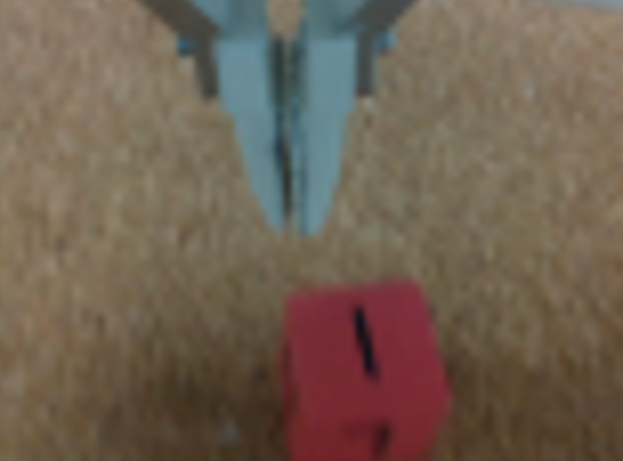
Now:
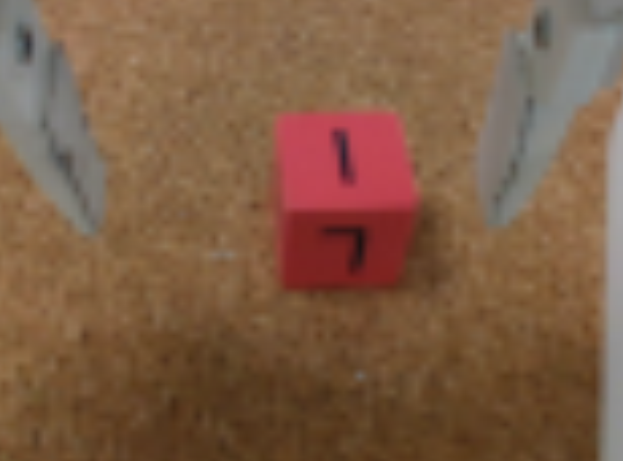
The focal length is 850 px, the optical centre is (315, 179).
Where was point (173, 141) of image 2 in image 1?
[167, 296]
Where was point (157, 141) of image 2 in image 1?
[148, 297]
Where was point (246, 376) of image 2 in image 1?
out of view
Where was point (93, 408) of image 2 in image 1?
out of view
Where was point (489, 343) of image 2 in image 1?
out of view
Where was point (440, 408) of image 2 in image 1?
out of view
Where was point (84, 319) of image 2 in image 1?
out of view
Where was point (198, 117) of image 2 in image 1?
[192, 264]
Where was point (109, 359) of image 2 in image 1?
out of view
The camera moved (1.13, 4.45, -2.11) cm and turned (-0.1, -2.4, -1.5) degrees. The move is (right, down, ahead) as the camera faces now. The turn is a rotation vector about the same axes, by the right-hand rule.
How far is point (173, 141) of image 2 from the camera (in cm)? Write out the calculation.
Match in image 1: (167, 296)
Lens distortion: small
Corrected for the turn = (167, 296) rotated by (0.1, 2.4, 1.5) degrees = (201, 290)
Shift in y = 290 - 141 = 149 px
Pixels from centre = 290 - 179 = 111 px
Depth = (focal length * move down - pixels from centre * move ahead) / shift = (850 * 4.45 - 111 * (-2.11)) / 149 = (3782.5 - (-234.21)) / 149 = 4016.71 / 149 = 27.0 cm
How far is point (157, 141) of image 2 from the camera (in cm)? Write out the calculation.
Match in image 1: (148, 297)
Lens distortion: small
Corrected for the turn = (148, 297) rotated by (0.1, 2.4, 1.5) degrees = (182, 291)
Shift in y = 291 - 141 = 150 px
Pixels from centre = 291 - 179 = 112 px
Depth = (focal length * move down - pixels from centre * move ahead) / shift = (850 * 4.45 - 112 * (-2.11)) / 150 = (3782.5 - (-236.32)) / 150 = 4018.82 / 150 = 26.8 cm
